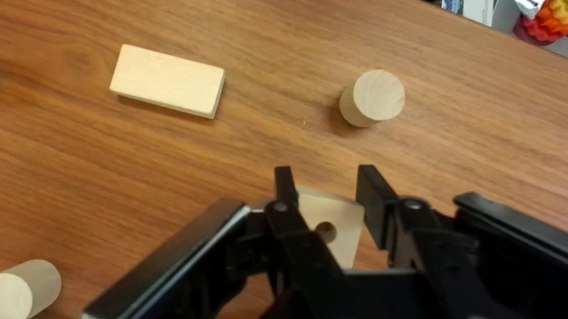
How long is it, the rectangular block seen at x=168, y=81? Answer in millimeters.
about 61mm
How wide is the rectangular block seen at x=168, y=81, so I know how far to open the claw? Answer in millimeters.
about 30mm
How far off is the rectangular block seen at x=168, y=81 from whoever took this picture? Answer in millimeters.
about 207mm
